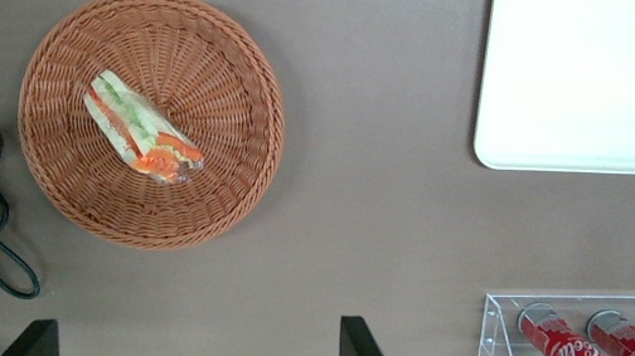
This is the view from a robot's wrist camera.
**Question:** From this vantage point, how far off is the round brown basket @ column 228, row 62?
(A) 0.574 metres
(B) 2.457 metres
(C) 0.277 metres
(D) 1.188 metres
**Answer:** A

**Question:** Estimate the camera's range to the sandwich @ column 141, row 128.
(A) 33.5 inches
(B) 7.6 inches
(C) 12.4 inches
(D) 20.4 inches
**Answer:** D

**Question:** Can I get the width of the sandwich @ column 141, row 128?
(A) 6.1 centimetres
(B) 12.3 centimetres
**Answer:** A

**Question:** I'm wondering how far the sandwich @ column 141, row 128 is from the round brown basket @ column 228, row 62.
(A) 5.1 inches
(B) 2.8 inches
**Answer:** A

